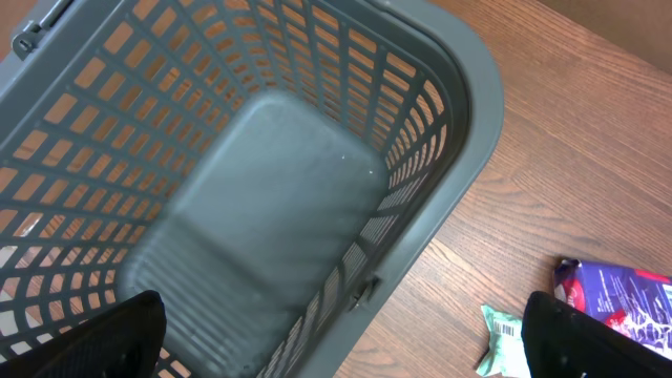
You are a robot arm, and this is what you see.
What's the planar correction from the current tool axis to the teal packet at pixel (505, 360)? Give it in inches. right by 8.3 inches / down by 12.0 inches
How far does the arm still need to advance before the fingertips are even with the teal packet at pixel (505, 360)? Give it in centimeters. 21.6 centimeters
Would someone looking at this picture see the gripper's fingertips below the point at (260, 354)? no
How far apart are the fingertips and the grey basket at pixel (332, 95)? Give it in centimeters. 33.2 centimeters
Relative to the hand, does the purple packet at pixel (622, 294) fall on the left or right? right
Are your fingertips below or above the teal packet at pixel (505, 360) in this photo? above
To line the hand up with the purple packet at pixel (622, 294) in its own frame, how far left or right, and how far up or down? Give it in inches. right by 12.6 inches / down by 7.9 inches
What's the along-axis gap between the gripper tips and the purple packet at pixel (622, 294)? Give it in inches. 8.7 inches
